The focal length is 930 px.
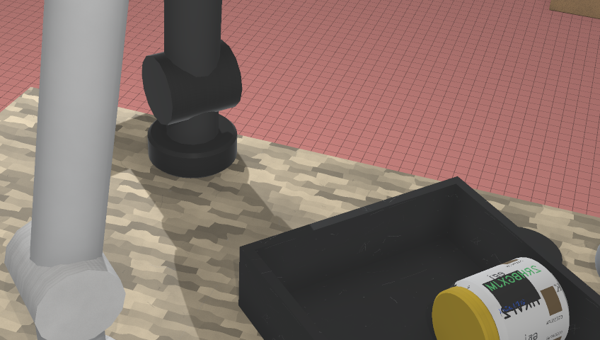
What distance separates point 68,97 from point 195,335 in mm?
332

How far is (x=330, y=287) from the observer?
3.097ft

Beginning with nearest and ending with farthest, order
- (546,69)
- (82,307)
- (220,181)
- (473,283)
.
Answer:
(82,307) < (473,283) < (220,181) < (546,69)

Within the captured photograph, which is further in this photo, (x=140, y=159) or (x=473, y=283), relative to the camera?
(x=140, y=159)

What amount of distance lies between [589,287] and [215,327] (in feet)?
1.150

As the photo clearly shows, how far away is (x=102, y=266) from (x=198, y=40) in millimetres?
368

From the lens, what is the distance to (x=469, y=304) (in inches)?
31.91

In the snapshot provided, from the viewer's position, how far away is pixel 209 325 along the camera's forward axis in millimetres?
896

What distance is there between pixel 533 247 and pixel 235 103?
15.09 inches

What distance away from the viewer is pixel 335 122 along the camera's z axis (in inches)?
110.74

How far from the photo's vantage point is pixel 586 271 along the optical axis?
0.990 meters

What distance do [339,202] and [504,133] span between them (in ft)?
6.046

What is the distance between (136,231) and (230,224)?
4.01 inches

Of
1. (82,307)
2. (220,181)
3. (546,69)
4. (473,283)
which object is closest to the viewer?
(82,307)

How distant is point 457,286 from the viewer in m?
0.841

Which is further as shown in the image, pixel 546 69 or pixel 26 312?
pixel 546 69

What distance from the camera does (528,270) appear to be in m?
0.844

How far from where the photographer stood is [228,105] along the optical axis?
107.8cm

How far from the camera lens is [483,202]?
955 mm

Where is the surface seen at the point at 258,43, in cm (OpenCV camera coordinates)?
(-14.2, -43.5, 321.0)

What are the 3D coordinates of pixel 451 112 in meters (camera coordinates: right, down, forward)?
(0.471, -0.177, 2.896)

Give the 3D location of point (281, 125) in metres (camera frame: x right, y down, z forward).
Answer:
(-0.054, -0.132, 2.784)
